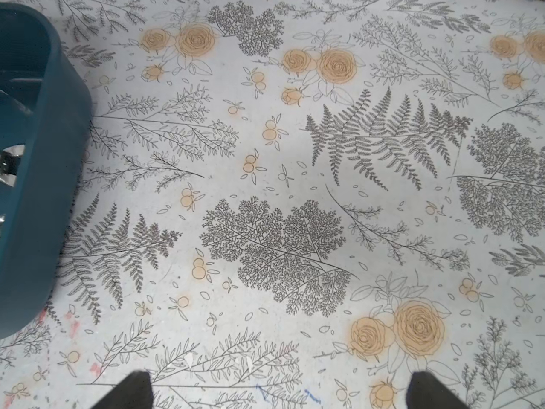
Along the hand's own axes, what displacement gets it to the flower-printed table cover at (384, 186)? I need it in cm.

Right by 9.1 centimeters, up by 0.3 centimeters and forward by 18.0 centimeters

